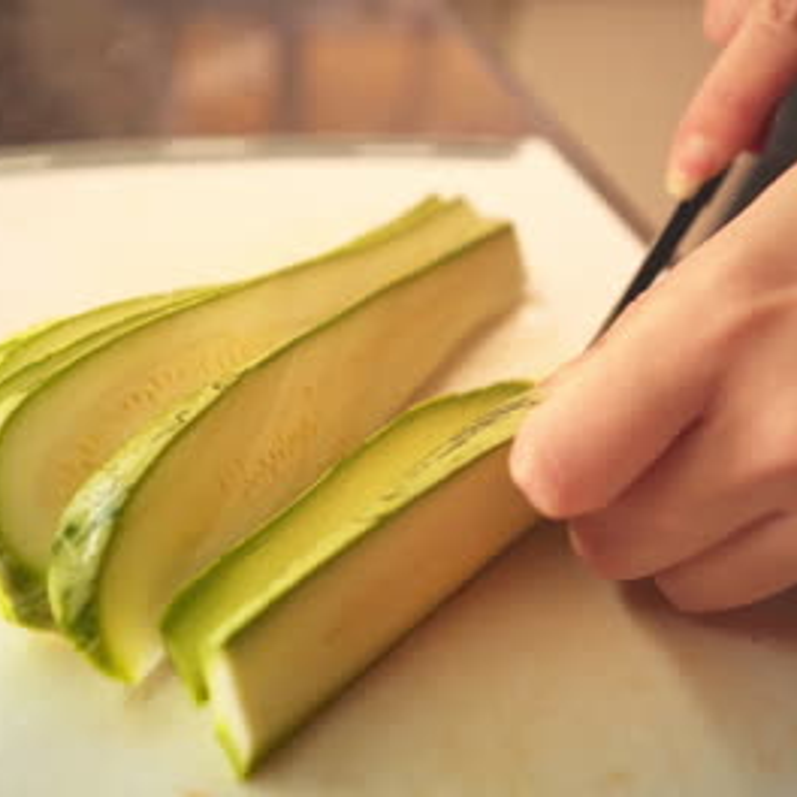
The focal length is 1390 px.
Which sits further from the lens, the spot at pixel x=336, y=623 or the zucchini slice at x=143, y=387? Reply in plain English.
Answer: The zucchini slice at x=143, y=387, by depth.
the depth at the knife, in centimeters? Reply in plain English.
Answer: Roughly 36.0 cm.
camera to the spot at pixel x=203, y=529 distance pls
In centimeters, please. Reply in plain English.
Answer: Estimated at 29.7 cm.
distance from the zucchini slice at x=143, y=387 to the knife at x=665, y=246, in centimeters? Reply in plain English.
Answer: 14.0 cm
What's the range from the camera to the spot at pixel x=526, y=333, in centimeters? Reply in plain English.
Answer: Around 40.2 cm.
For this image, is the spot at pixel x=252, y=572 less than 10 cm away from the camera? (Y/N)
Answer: N
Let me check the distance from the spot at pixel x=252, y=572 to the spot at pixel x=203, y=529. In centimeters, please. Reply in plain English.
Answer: It's about 2.7 cm.
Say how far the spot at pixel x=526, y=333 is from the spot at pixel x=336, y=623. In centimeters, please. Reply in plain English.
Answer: They're about 15.0 cm apart.
